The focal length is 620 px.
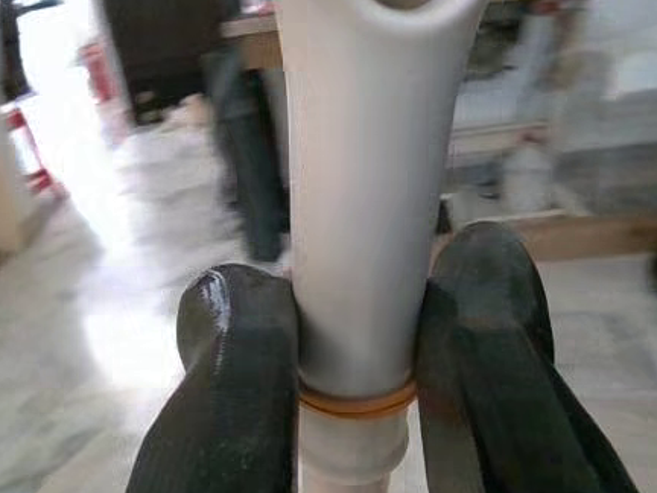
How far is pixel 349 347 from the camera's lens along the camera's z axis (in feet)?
0.305

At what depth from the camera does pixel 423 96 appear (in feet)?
0.235

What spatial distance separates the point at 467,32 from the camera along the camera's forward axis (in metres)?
0.071

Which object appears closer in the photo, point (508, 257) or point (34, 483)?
point (508, 257)

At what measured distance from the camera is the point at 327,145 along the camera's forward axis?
7.6 cm

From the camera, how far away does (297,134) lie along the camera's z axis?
79 mm

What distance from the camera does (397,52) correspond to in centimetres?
6.7

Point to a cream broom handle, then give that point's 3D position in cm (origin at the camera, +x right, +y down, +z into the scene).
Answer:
[356, 251], at (0.4, 0.1, 8.3)

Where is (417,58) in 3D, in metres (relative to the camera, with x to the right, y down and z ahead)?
(0.010, -0.020, 0.068)

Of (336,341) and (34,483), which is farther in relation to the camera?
(34,483)

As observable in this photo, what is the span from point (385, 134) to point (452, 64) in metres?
0.011

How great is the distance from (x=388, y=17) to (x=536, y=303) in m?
0.045

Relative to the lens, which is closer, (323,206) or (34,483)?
(323,206)

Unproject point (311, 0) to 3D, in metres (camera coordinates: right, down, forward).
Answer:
(-0.002, -0.026, 0.065)

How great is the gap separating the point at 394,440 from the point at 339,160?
0.056 metres

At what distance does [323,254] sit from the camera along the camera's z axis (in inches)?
3.36

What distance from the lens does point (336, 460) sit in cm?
10.6
